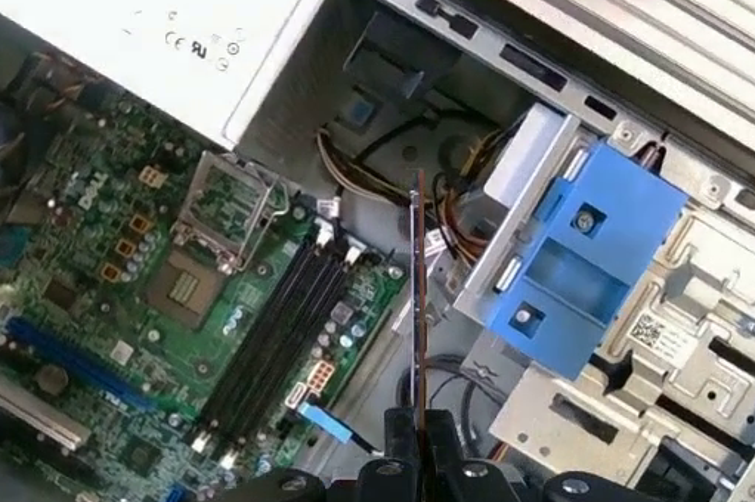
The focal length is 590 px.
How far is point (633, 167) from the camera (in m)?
0.21
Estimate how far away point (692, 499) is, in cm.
23.7
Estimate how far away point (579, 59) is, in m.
0.21
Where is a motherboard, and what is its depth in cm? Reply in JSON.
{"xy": [160, 307], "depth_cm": 37.6}
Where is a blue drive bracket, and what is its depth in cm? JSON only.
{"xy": [603, 222], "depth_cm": 21.6}
